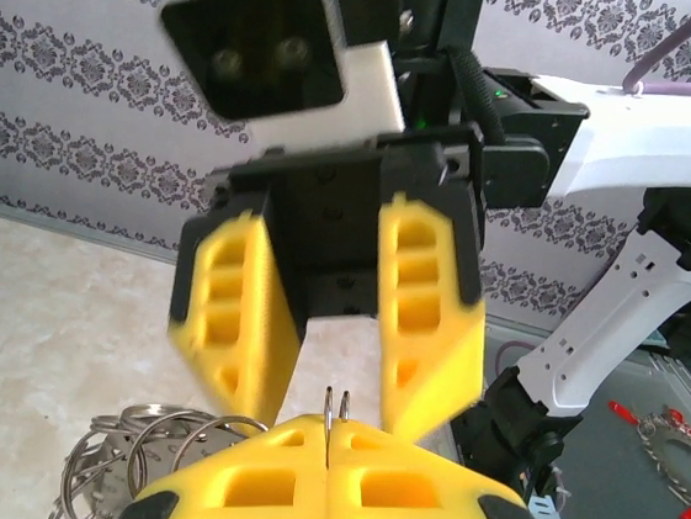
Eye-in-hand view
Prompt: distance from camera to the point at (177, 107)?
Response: Approx. 64.9 cm.

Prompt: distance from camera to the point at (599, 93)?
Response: Approx. 29.0 cm.

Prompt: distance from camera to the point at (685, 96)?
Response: Approx. 30.9 cm.

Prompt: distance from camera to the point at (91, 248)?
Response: Approx. 64.8 cm.

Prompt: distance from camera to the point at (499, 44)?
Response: Approx. 62.2 cm.

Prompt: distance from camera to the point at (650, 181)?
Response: Approx. 30.7 cm.

